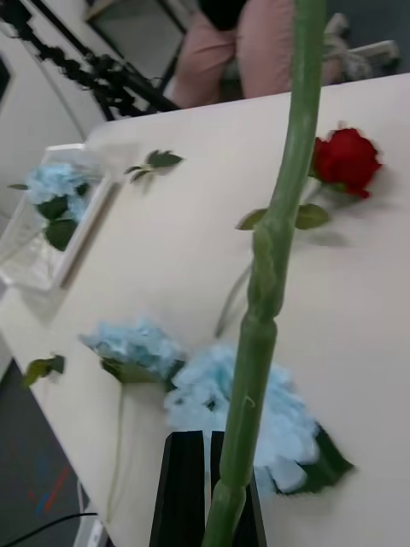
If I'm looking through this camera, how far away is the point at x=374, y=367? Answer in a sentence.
The depth is 32.8 centimetres.
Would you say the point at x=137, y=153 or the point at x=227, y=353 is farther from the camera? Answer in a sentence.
The farther one is the point at x=137, y=153.
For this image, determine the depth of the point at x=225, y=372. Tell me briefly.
Approximately 35.0 centimetres.
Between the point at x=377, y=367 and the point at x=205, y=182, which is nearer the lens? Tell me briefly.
Should be the point at x=377, y=367.
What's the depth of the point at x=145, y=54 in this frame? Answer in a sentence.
Its depth is about 252.1 centimetres.
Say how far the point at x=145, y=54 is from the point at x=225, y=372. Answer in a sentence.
I'd say 283.8 centimetres.
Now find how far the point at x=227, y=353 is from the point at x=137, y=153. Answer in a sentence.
It comes to 64.7 centimetres.
